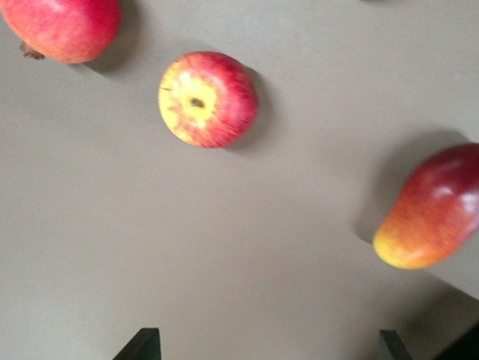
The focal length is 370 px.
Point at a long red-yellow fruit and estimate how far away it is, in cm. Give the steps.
Position in the image: (448, 196)
Edges: (406, 182), (477, 229)
Apparent span = sqrt((477 - 406)**2 + (229 - 182)**2) = 85 px
Physical span ~ 6.4 cm
Depth = focal length * physical span / apparent span = 370 * 6.4 / 85 = 27.9 cm
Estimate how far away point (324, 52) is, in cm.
30.3
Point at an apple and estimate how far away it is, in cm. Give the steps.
Position in the image: (207, 97)
Edges: (158, 99), (258, 99)
Apparent span = 258 - 158 = 100 px
Physical span ~ 7.2 cm
Depth = focal length * physical span / apparent span = 370 * 7.2 / 100 = 26.6 cm
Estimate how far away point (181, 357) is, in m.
0.421
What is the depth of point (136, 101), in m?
0.335
